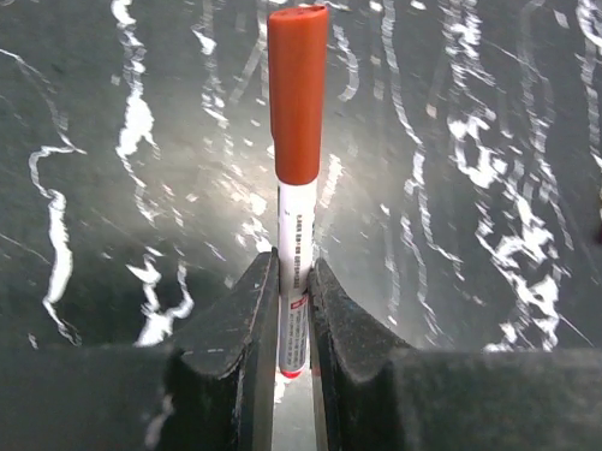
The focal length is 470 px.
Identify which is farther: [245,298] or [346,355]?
[245,298]

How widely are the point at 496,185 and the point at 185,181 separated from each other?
177 mm

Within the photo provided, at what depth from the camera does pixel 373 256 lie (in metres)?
0.251

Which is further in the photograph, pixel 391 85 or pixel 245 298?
pixel 391 85

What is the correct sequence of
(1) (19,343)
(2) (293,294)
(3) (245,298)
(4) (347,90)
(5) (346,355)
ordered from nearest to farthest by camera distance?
1. (5) (346,355)
2. (3) (245,298)
3. (2) (293,294)
4. (1) (19,343)
5. (4) (347,90)

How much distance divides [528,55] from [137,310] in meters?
0.265

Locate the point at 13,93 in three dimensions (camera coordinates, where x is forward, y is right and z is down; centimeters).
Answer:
(20.3, -12.7, -5.8)

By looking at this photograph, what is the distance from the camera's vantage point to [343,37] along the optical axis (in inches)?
9.77

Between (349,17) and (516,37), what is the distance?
10.9cm

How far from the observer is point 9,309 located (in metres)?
0.202

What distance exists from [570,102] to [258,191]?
20.7cm

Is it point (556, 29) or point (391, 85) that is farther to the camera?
point (556, 29)

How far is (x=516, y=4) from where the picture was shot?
281mm

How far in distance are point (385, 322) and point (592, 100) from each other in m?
0.199

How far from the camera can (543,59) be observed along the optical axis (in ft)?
0.939

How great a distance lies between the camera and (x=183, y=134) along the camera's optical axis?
224mm

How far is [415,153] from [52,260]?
0.189 metres

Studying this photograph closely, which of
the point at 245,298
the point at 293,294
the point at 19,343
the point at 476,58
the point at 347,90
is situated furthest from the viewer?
the point at 476,58

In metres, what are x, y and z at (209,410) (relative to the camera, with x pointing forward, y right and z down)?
(0.049, -0.009, 0.019)

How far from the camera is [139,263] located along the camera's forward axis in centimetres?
21.8

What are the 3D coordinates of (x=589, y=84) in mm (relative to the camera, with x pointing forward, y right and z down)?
(296, 185, -90)

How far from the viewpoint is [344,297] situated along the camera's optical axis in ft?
0.358

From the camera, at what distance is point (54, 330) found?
0.679ft
